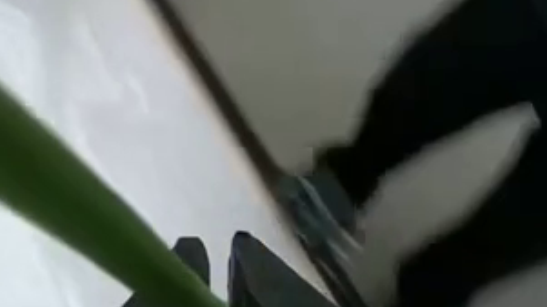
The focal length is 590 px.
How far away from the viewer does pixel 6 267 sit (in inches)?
15.28

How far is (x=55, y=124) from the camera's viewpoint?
0.451m

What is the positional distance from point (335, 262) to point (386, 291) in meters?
1.101

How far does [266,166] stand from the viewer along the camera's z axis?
50.0 centimetres

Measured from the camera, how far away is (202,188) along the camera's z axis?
0.475 m

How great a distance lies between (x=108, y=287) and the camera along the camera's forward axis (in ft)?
1.346

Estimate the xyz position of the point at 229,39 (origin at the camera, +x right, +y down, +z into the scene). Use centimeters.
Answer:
(-13.3, -33.1, 172.1)

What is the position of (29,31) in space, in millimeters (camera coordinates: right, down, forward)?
(-210, -106, 481)

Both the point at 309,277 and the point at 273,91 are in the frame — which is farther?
the point at 273,91

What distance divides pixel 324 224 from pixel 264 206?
51mm

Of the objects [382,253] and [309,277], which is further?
[382,253]

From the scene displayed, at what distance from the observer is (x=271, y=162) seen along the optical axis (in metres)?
0.503

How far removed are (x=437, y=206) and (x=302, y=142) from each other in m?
0.399

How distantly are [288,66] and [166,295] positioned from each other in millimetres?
1713

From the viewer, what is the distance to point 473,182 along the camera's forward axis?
178.0cm

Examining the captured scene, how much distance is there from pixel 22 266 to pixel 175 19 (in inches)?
10.49

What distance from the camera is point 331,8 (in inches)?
76.02

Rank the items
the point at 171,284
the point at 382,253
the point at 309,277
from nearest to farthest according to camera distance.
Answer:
1. the point at 171,284
2. the point at 309,277
3. the point at 382,253

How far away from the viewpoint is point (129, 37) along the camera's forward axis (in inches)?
20.35

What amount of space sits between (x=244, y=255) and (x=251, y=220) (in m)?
0.380

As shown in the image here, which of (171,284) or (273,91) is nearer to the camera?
(171,284)

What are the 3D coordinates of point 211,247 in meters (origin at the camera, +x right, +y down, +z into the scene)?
(-0.049, 0.073, 0.455)

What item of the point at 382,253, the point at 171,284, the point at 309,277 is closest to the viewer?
the point at 171,284
